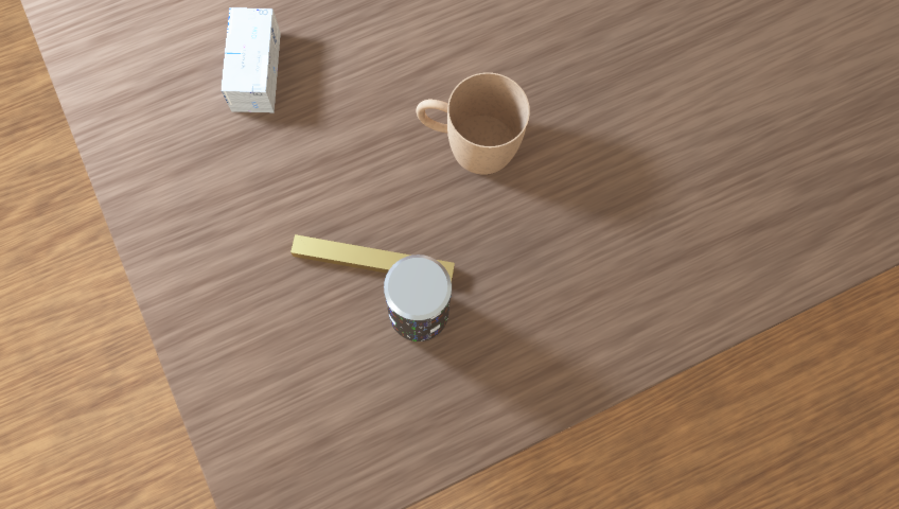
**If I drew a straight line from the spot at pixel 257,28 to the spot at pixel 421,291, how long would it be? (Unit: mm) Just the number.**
384

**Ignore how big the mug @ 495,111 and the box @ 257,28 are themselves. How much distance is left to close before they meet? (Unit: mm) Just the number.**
170

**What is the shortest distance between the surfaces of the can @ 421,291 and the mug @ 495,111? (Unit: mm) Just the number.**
138

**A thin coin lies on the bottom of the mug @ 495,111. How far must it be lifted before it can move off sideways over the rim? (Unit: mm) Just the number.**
90

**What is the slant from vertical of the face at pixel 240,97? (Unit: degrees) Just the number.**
0

